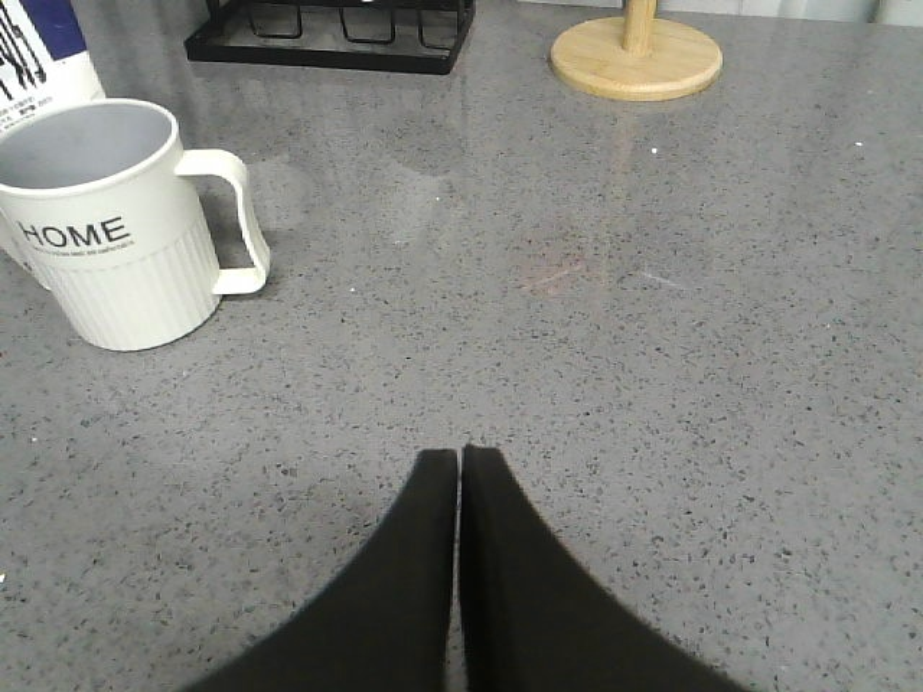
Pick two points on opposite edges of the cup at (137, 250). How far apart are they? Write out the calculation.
Real span ≈ 12.1 cm
Edges: (95, 101), (164, 345)
Span in pixels = √((164 - 95)² + (345 - 101)²) = 254 px
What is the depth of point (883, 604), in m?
0.26
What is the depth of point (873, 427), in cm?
31.2
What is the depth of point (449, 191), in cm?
45.5
